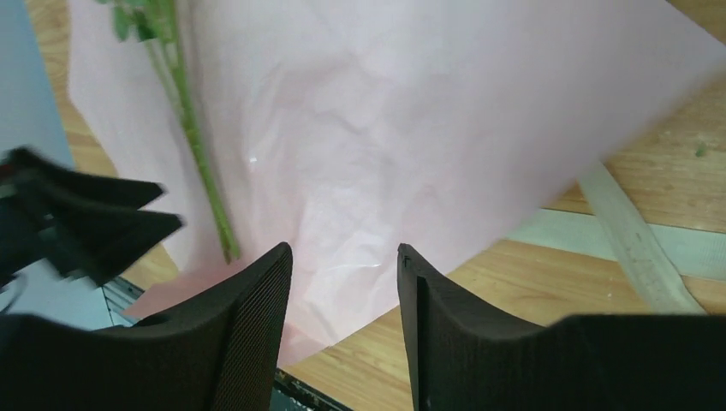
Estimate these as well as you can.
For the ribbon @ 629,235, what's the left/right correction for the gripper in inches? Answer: Right: 5.8 in
